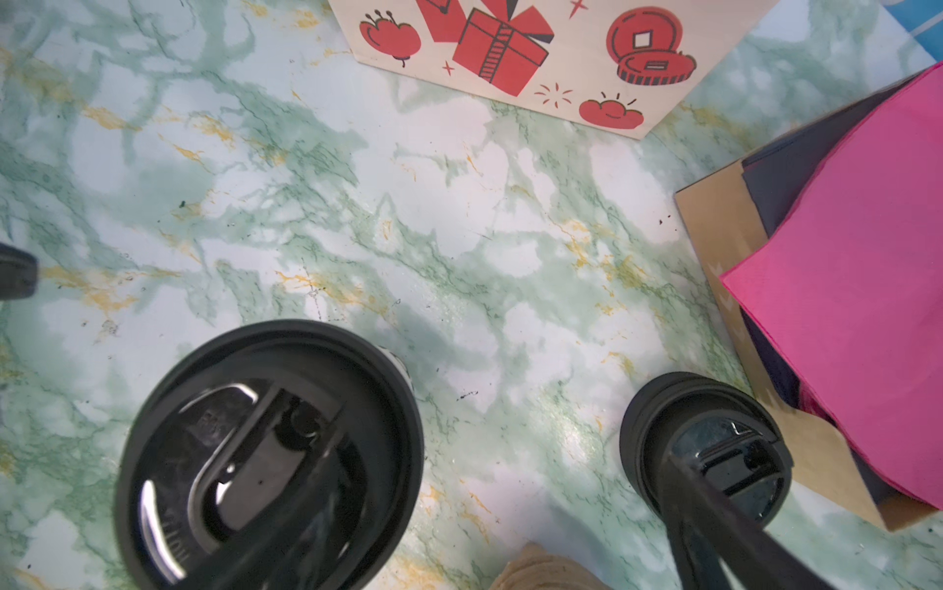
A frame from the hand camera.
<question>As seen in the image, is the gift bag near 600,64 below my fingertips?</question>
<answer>No.</answer>
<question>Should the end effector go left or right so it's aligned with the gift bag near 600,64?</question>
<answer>Right.</answer>
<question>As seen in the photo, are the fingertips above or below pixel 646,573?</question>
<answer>Above.</answer>
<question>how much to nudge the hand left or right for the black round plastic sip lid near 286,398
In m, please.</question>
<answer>Left 0.061 m.</answer>
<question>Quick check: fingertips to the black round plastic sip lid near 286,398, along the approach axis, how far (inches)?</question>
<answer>0.4 in.</answer>
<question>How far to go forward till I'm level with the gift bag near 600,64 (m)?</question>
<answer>0.151 m.</answer>
